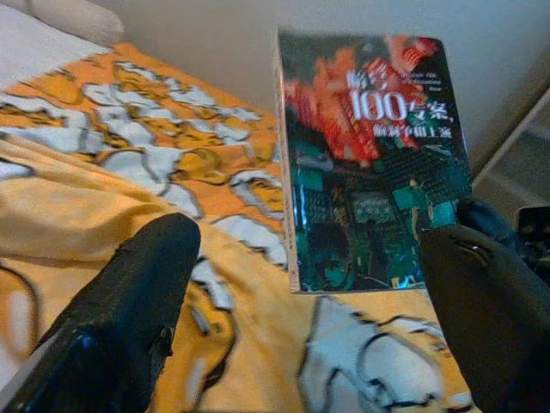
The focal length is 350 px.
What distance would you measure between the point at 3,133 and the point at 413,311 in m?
0.64

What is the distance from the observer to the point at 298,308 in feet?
1.52

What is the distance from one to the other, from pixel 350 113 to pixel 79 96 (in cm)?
69.4

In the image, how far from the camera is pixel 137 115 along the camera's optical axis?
0.77m

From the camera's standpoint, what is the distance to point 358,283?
0.738ft

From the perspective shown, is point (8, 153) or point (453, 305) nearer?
point (453, 305)

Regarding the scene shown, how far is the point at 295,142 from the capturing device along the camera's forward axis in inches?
9.81

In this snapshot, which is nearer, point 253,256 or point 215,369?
point 215,369

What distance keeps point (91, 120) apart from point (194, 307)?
0.49 m

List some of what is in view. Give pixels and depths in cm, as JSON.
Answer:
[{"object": "book", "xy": [369, 163], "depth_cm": 25.3}]

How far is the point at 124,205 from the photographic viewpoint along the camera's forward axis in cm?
37.7

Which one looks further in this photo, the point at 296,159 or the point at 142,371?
the point at 296,159

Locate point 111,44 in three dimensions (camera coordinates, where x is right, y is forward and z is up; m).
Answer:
(-0.574, 1.181, 0.561)

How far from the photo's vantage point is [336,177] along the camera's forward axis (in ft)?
0.81

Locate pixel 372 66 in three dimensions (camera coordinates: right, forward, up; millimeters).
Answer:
(75, 279, 114)

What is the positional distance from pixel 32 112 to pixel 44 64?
0.31m

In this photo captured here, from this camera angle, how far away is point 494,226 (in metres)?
0.24

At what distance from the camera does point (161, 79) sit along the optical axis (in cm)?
109.3
